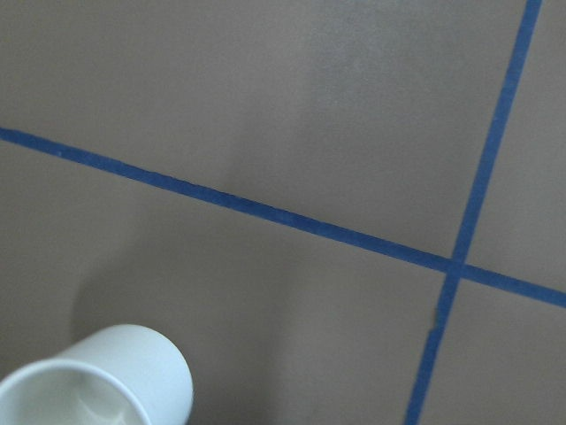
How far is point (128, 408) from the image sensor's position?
0.277m

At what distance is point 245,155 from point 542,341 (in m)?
0.240

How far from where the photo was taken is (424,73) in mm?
283

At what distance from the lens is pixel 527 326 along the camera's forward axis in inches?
10.94

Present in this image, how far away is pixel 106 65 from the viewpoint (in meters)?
0.293

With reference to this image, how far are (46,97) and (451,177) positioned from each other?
29.3 centimetres

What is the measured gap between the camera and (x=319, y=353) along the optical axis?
0.285 meters

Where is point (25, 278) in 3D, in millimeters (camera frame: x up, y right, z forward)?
(-49, -187, 294)

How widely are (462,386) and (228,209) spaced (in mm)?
202

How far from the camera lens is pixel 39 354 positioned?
29.4cm

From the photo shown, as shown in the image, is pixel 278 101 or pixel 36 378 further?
pixel 278 101

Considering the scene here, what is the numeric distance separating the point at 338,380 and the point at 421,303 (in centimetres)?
7.8

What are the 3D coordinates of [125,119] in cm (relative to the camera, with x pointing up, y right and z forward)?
(6.5, -11.3, 29.2)

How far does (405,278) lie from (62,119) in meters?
0.268

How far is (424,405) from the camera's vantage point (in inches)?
11.05

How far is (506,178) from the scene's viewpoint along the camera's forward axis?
280mm

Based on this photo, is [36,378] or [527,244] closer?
[36,378]

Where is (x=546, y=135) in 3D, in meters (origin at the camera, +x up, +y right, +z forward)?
(0.052, 0.179, 0.278)

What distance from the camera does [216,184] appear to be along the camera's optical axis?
11.37 inches

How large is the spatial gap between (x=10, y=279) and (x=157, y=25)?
0.211 m

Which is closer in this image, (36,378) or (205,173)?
(36,378)
